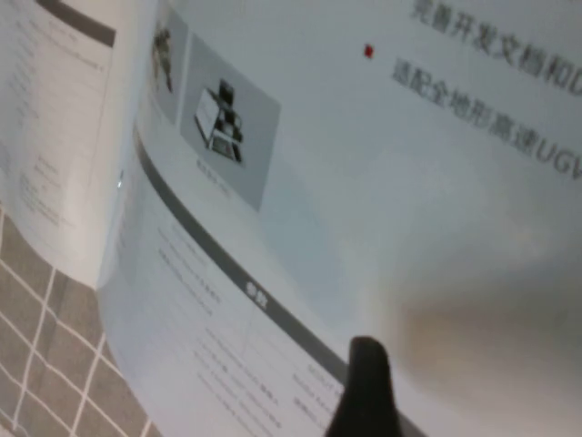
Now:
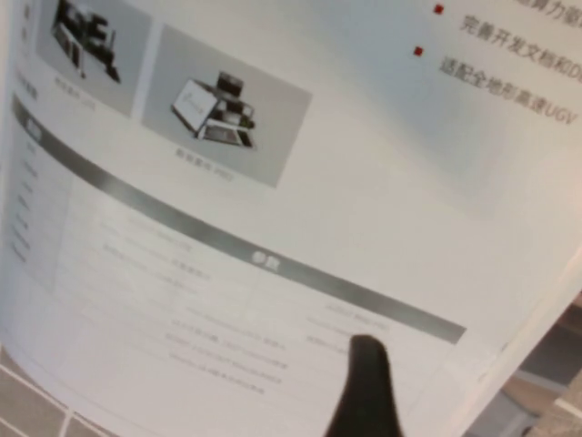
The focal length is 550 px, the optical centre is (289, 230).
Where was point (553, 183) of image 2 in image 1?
out of view
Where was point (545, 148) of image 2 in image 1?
out of view
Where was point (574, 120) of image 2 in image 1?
out of view
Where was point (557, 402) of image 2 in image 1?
out of view
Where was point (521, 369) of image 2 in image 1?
out of view
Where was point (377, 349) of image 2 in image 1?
on the gripper
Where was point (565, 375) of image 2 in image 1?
out of view
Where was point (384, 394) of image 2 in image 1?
on the gripper
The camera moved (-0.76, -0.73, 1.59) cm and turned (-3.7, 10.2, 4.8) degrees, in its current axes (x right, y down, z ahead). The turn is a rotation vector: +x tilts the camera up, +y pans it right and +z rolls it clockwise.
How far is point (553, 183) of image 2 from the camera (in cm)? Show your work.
Match in image 1: out of view, so can't triangulate
Depth ≈ 15.4 cm
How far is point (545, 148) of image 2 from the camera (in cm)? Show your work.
Match in image 1: out of view, so can't triangulate
Depth ≈ 15.1 cm
